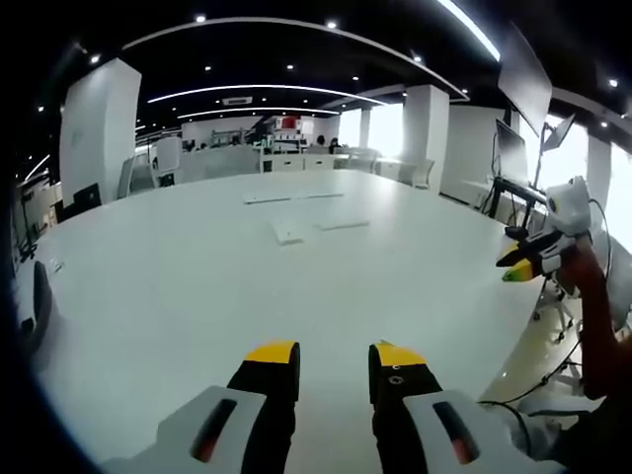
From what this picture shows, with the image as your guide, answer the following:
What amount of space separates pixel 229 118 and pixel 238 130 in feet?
2.28

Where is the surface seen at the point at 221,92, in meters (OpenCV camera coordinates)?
(-2.707, -3.887, 3.652)

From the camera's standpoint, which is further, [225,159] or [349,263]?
[225,159]

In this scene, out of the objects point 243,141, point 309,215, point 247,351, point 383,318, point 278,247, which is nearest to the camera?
point 247,351

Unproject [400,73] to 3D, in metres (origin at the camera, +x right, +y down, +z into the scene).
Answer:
(1.477, -3.545, 2.976)

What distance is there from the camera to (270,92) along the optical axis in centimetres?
433.9

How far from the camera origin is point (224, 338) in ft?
0.57

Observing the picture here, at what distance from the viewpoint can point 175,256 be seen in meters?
0.29

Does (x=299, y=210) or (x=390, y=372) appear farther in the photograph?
(x=299, y=210)

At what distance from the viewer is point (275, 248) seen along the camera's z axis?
0.34 meters

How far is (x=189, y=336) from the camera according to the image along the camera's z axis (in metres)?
0.17

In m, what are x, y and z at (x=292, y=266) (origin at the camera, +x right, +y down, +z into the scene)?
(-0.052, 0.029, 0.296)

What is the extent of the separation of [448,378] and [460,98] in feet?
17.58

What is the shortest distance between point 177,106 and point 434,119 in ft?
20.56

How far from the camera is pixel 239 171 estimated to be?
3.820 feet

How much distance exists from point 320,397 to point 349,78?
5.25 m

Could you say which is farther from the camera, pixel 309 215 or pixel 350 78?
pixel 350 78

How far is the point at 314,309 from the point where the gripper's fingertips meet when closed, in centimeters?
10.1

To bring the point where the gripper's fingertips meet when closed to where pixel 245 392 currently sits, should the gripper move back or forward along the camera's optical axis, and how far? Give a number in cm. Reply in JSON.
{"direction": "back", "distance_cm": 6.6}

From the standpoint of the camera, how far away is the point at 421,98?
312.6cm

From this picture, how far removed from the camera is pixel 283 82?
12.228 feet

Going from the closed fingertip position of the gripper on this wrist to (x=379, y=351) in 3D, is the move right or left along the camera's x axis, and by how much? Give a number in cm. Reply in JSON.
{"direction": "right", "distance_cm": 2.9}

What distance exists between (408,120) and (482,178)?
2041mm

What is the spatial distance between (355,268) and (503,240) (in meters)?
0.49

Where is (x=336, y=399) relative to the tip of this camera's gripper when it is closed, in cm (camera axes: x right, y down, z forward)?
(0.9, 7.0, 0.7)

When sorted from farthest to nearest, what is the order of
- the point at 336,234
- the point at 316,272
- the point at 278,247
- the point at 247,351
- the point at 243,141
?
the point at 243,141 > the point at 336,234 > the point at 278,247 > the point at 316,272 > the point at 247,351

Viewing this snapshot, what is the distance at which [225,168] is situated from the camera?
43.95 inches
